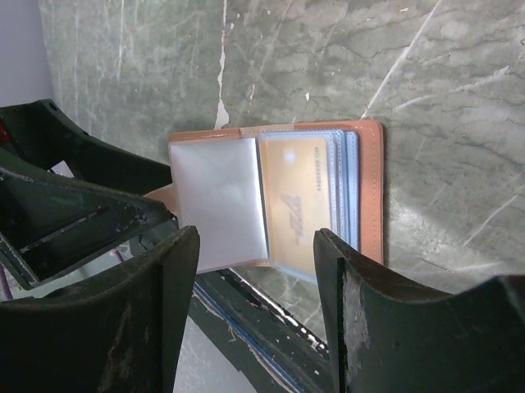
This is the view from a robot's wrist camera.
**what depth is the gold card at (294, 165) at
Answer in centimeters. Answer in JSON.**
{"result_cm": 19.4}

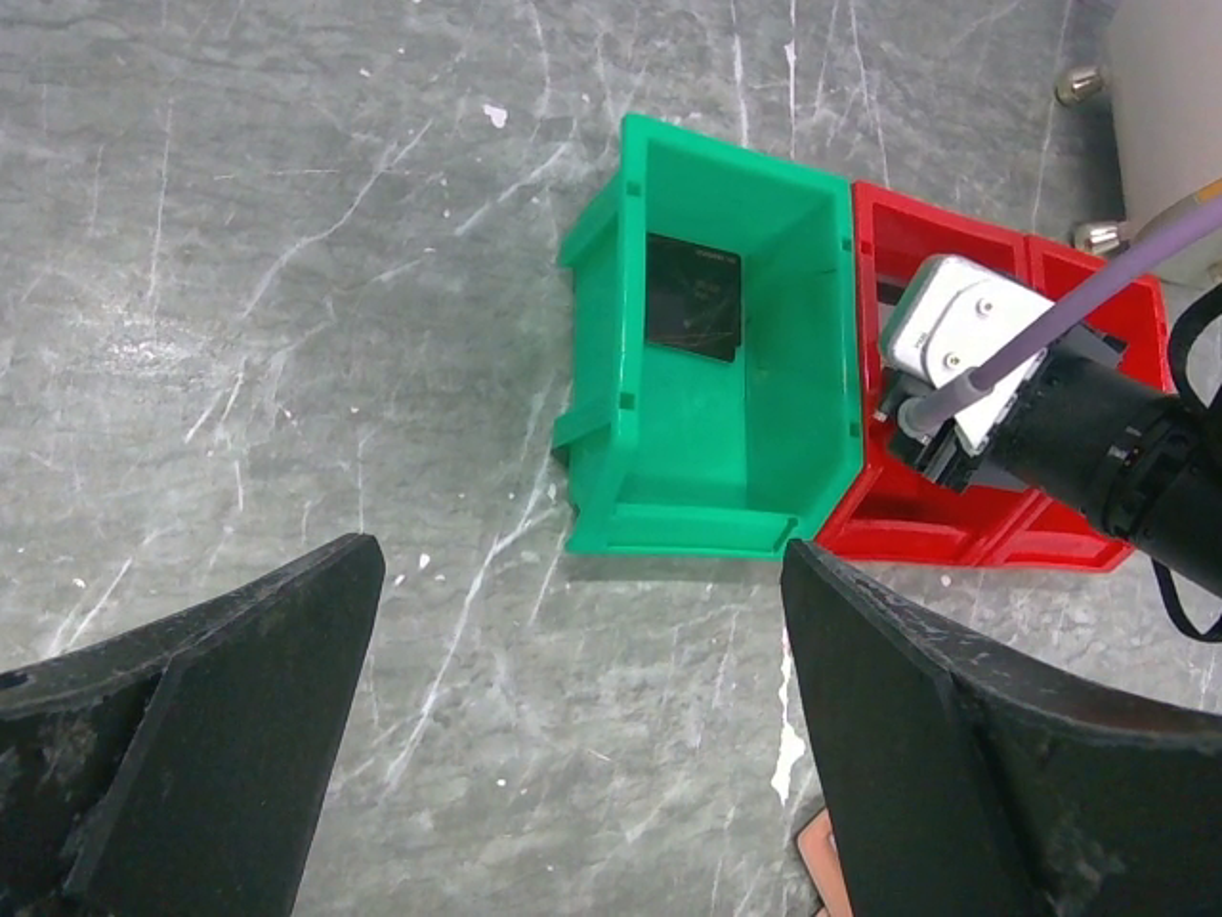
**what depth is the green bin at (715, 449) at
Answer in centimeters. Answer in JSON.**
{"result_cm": 39.2}

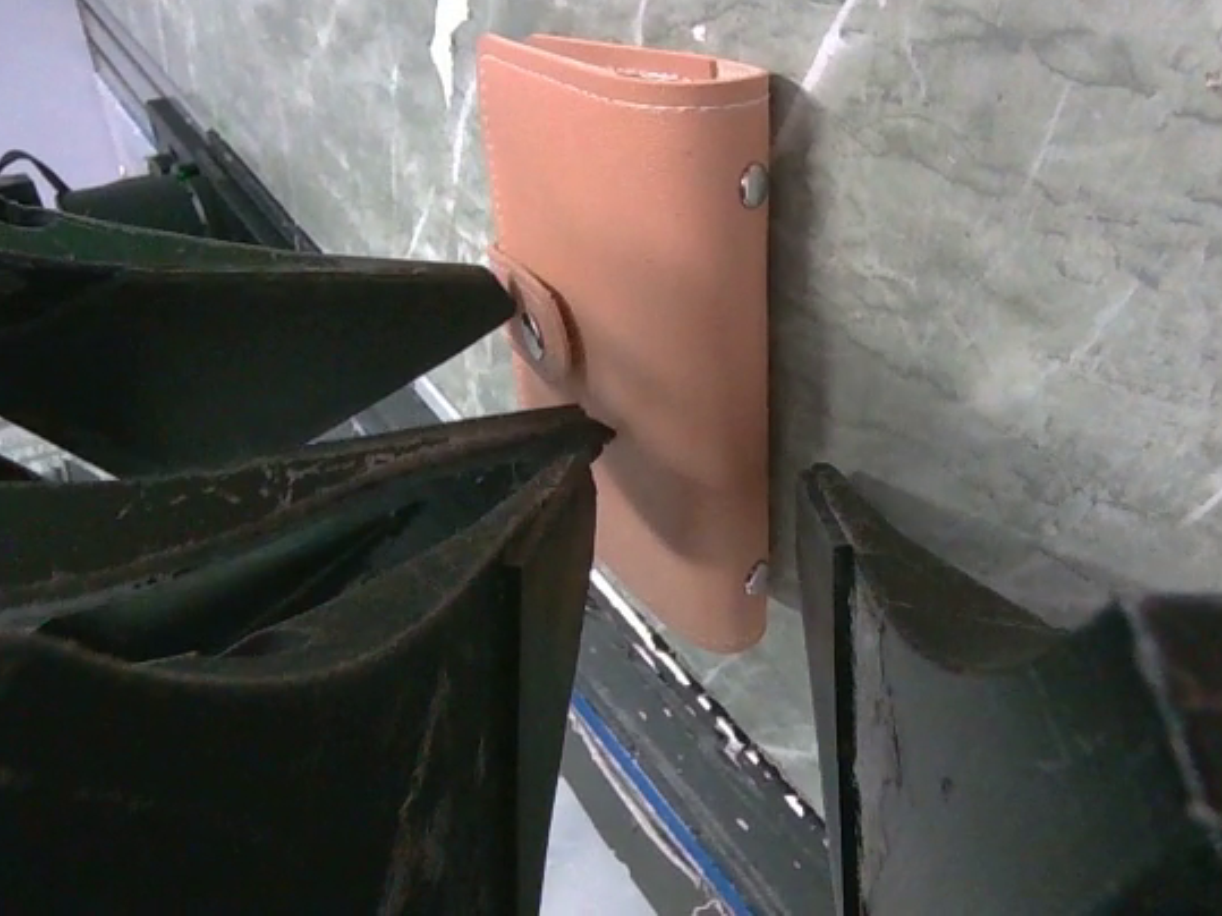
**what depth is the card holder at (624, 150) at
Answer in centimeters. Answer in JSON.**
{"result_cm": 13.3}

